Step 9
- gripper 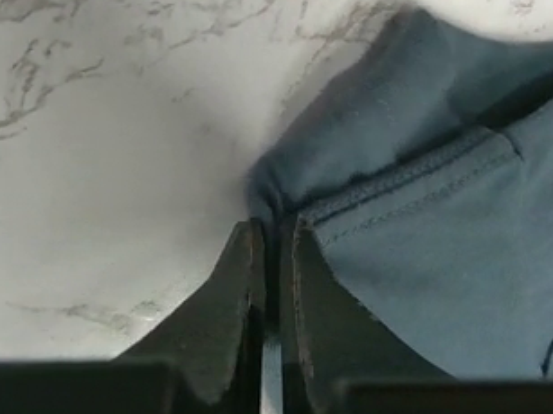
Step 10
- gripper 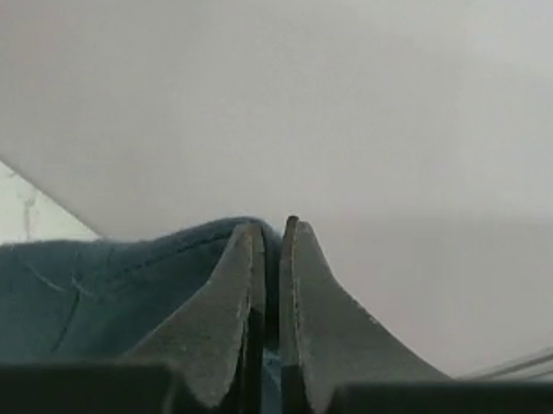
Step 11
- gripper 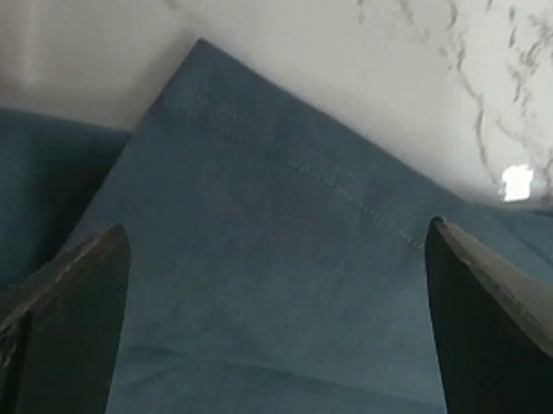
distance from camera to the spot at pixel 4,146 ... 0.18 meters
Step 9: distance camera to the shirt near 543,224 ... 0.21 meters
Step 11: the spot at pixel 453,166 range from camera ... 0.23 meters
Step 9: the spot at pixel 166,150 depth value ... 0.15 meters
